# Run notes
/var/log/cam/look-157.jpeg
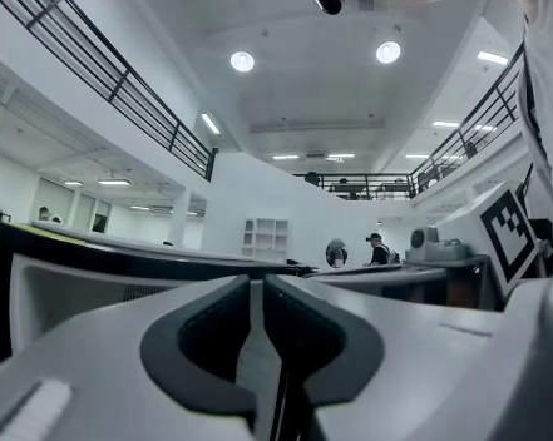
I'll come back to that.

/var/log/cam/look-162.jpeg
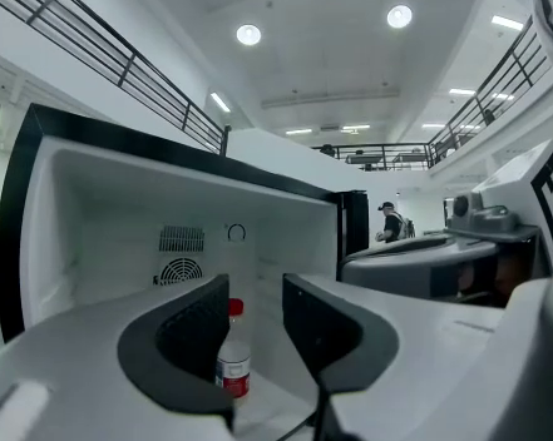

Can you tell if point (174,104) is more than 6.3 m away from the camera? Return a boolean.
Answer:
false
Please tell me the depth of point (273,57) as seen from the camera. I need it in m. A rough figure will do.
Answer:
4.3
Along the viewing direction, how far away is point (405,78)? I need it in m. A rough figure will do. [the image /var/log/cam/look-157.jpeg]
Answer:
4.1
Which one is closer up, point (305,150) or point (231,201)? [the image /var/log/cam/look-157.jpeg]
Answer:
point (231,201)
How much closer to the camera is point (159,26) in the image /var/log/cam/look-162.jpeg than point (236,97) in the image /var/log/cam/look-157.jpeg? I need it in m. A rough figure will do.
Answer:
3.0
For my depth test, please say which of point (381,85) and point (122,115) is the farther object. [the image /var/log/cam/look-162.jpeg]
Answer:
point (381,85)
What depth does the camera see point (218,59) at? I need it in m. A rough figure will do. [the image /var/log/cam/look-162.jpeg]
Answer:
4.2
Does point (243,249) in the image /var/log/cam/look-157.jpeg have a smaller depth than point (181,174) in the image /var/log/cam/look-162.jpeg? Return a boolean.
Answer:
false
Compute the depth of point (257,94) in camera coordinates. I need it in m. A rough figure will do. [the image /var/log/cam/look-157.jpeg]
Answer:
5.3
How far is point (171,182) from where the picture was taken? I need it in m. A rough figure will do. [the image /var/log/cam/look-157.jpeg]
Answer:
4.0
